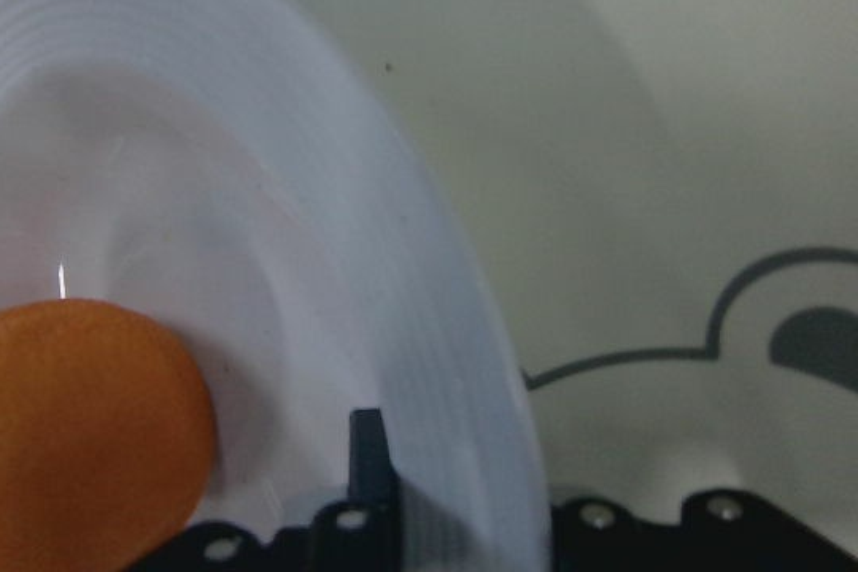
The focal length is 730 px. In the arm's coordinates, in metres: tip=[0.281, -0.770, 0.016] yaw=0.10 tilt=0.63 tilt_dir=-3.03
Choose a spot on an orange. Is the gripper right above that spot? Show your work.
Orange: at (43, 436)
Where the gripper would land: (421, 452)
Error right in the image ~ -0.056 m
Error up in the image ~ 0.011 m
Image right, in the arm's axes = (cos(yaw), sin(yaw)) = (cos(0.10), sin(0.10)) = (0.995, 0.100)
Image up, in the arm's axes = (-sin(yaw), cos(yaw)) = (-0.100, 0.995)
Move = error right * image right + error up * image up = -0.056 * (0.995, 0.100) + 0.011 * (-0.100, 0.995) = (-0.057, 0.005) m
New position = tip + move = (0.281, -0.770) + (-0.057, 0.005) = (0.224, -0.765) m
Distance to move = sqrt((-0.057)**2 + 0.005**2) = 0.057 m
Lined up (within 0.02 m)? 0.057 >= 0.02, so no
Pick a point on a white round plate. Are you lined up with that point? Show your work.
White round plate: at (132, 131)
Where the gripper would land: (421, 452)
Error right in the image ~ -0.062 m
Error up in the image ~ 0.073 m
Image right, in the arm's axes = (cos(yaw), sin(yaw)) = (cos(0.10), sin(0.10)) = (0.995, 0.100)
Image up, in the arm's axes = (-sin(yaw), cos(yaw)) = (-0.100, 0.995)
Move = error right * image right + error up * image up = -0.062 * (0.995, 0.100) + 0.073 * (-0.100, 0.995) = (-0.069, 0.066) m
New position = tip + move = (0.281, -0.770) + (-0.069, 0.066) = (0.212, -0.704) m
Distance to move = sqrt((-0.069)**2 + 0.066**2) = 0.095 m
Lined up (within 0.02 m)? 0.095 >= 0.02, so no
